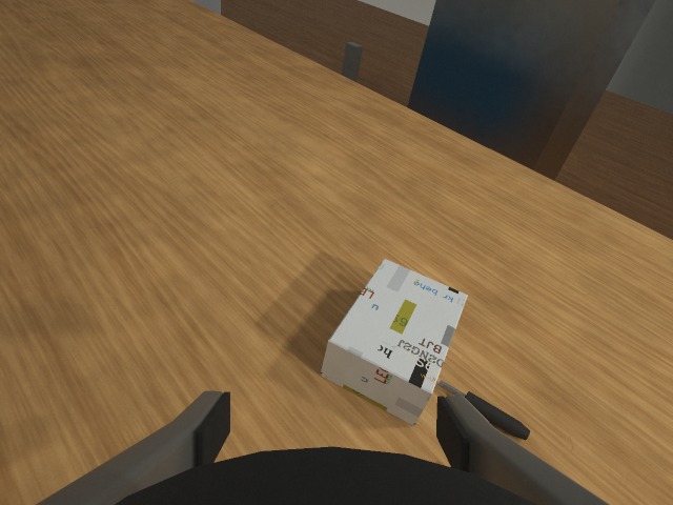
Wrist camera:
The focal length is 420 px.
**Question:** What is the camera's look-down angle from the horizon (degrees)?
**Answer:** 39

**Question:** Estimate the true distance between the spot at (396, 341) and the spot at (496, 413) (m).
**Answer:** 0.08

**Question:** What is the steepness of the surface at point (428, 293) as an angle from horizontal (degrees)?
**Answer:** 0

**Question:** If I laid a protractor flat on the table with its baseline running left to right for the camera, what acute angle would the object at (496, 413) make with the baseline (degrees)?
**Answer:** 32

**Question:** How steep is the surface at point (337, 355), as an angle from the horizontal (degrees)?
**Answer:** 90

